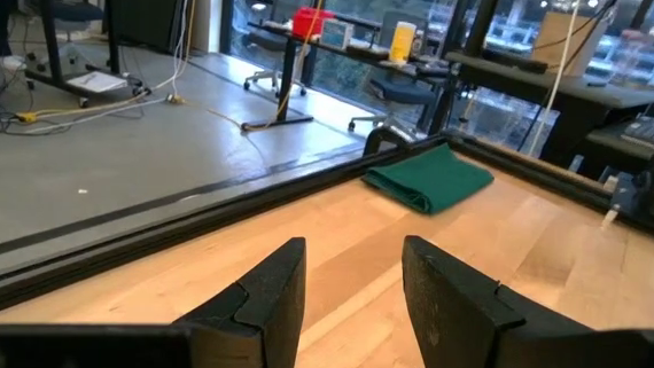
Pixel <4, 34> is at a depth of 2.63 m.
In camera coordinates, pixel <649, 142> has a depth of 0.82 m.
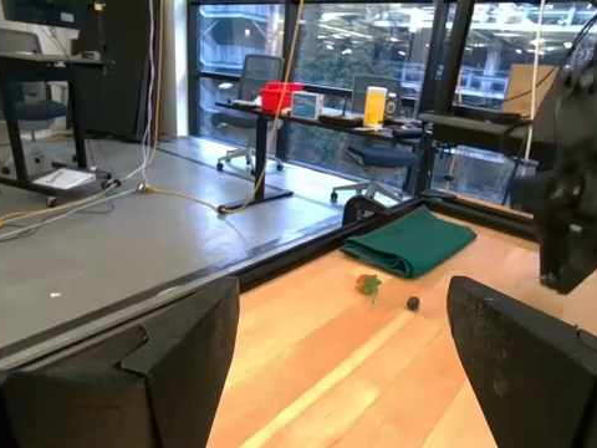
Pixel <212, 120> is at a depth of 4.59 m.
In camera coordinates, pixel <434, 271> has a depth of 0.55 m.
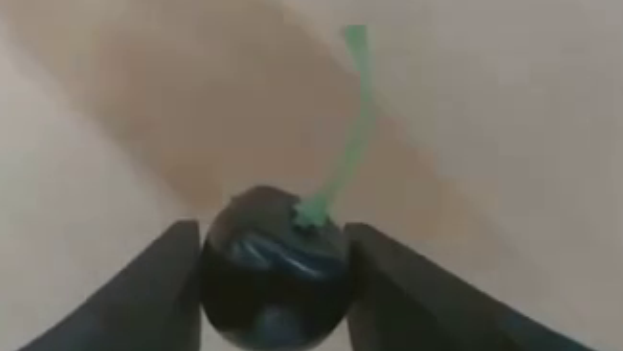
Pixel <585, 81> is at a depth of 0.13 m.
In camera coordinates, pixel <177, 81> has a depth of 0.13 m.
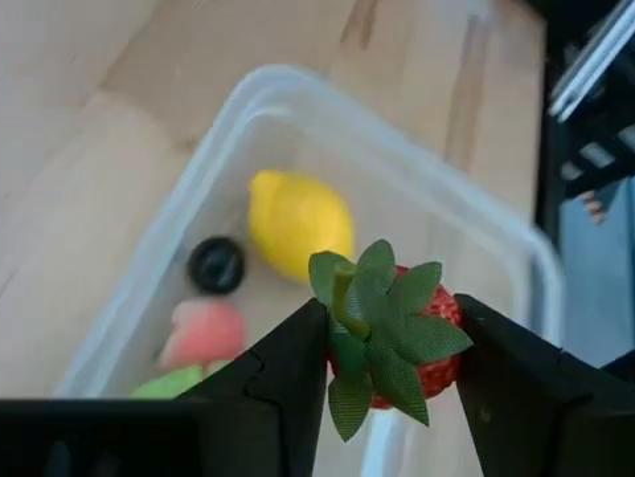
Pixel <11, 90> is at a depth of 0.18 m.
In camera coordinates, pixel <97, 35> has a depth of 0.20 m.
